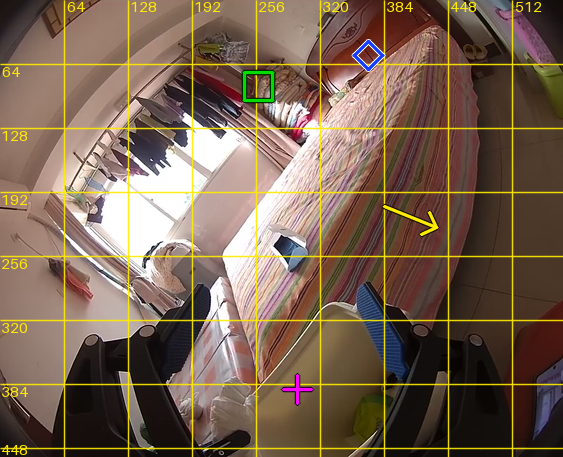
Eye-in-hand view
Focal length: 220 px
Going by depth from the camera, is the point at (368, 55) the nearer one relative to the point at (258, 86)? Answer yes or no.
yes
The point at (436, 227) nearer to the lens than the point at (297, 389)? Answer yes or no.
no
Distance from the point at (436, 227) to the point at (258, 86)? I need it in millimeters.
2652
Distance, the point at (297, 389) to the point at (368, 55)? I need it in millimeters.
2142
